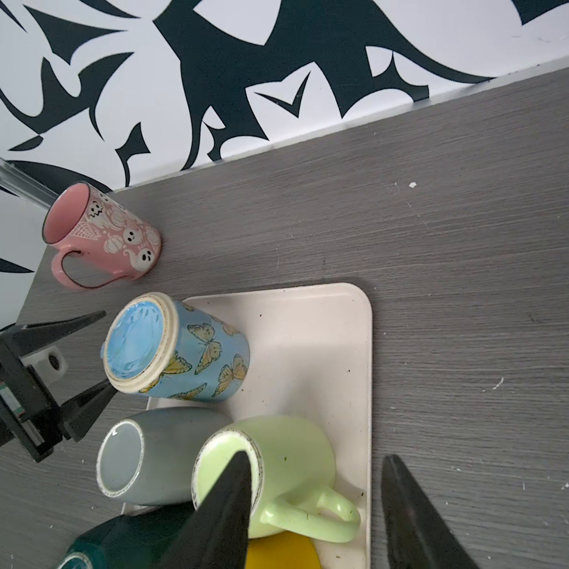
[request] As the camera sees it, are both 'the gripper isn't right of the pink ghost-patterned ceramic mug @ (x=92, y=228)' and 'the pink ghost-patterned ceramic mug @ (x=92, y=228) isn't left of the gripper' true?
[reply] No
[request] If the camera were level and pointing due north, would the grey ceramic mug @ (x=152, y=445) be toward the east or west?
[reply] West
